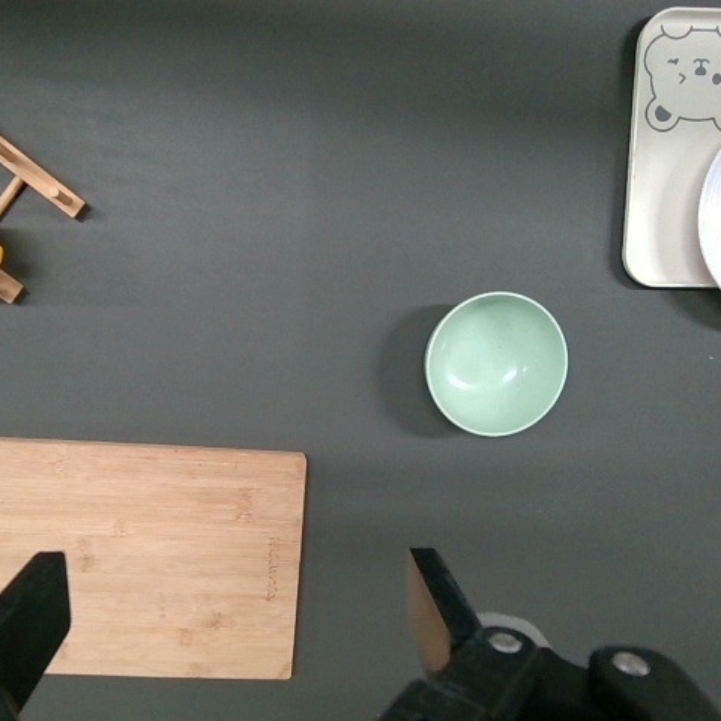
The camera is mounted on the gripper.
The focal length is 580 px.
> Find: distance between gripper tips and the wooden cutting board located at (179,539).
44.0 cm
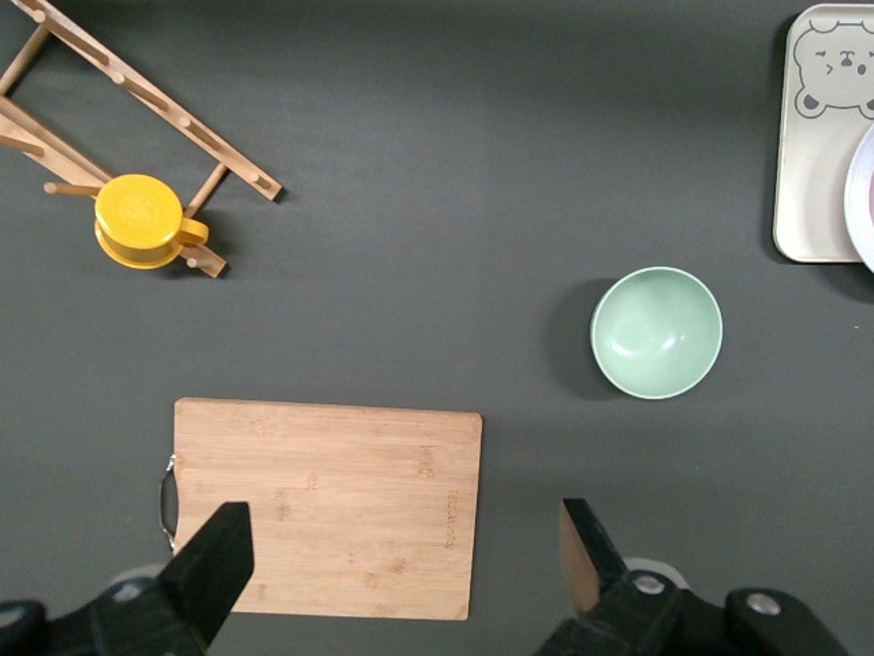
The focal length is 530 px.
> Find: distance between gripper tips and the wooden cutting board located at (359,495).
44.1 cm
